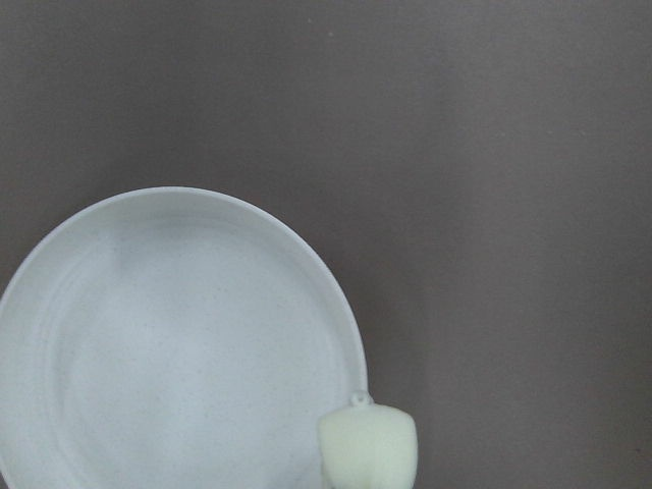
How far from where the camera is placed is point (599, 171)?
0.251 meters

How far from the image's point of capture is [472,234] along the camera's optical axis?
0.254 m

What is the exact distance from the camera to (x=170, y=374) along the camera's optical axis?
0.259m

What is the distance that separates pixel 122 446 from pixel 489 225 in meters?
0.234

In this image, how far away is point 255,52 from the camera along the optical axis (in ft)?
0.881

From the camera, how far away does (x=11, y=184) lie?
27.6 cm

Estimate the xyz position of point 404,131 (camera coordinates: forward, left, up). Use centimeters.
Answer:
(25.9, -4.3, 6.1)

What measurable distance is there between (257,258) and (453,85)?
14.3cm

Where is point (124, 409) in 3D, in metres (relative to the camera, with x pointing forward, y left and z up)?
(0.260, 0.112, -0.092)

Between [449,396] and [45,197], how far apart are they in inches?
10.05

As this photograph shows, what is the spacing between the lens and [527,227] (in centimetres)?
25.2

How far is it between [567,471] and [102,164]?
1.001ft

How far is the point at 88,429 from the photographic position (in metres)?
0.259

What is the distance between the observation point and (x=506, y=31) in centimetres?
25.8

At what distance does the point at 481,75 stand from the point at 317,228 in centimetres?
12.3

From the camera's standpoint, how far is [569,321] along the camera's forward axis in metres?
0.248

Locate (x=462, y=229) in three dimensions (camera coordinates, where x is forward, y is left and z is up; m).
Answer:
(0.255, -0.073, 0.007)

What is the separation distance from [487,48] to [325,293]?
161 mm
